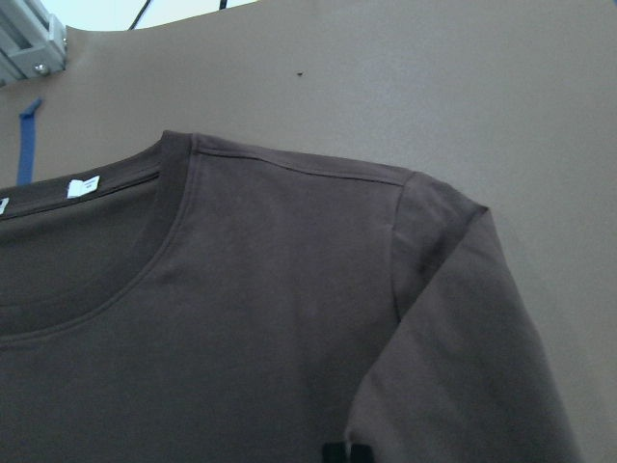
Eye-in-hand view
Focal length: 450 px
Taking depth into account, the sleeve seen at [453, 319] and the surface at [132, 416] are 16.2 cm apart.
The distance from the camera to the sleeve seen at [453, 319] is 21.4 cm.
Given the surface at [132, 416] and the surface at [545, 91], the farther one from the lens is the surface at [545, 91].
